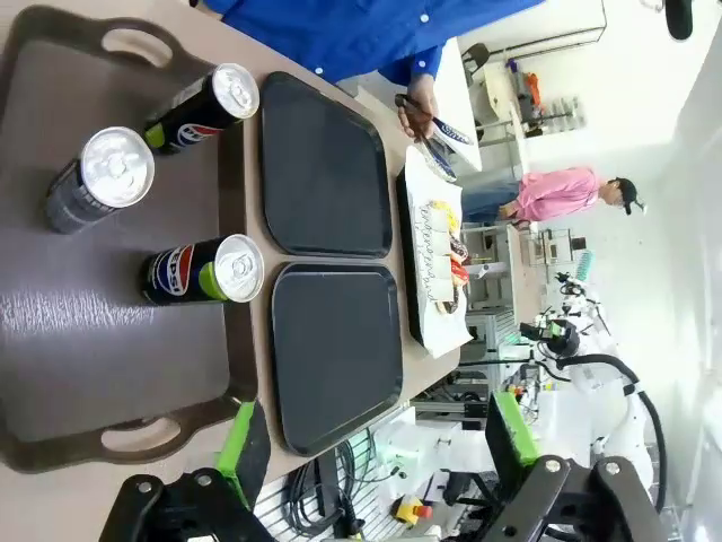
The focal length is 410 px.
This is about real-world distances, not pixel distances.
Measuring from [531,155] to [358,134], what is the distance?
163.04 inches

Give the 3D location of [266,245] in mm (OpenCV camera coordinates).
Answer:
(-127, -57, 493)

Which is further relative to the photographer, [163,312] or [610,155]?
[610,155]

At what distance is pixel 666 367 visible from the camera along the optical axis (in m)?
3.758

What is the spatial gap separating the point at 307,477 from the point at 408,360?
31.6 centimetres

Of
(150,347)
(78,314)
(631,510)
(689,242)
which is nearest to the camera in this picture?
(631,510)

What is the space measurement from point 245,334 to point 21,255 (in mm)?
248

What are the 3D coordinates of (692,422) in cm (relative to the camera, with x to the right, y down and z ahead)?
(376.5, 152.9, 351.3)

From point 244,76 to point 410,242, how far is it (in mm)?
575

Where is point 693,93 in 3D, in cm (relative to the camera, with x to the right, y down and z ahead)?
(346.1, -211.8, 297.1)

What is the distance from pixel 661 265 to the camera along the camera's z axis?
12.155 ft

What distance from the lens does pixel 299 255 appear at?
55.1 centimetres

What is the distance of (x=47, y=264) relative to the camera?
25.5 cm

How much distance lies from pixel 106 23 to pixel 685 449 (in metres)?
5.622

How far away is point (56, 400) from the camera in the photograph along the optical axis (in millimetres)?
252

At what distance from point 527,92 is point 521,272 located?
2.348 m

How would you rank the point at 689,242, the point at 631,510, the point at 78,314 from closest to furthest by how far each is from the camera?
1. the point at 631,510
2. the point at 78,314
3. the point at 689,242

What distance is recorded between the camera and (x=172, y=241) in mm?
367

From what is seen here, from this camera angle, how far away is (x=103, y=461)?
0.269 meters

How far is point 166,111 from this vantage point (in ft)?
1.015

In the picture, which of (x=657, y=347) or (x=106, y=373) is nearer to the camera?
(x=106, y=373)

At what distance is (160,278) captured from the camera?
12.21 inches

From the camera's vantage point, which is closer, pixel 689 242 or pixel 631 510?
pixel 631 510
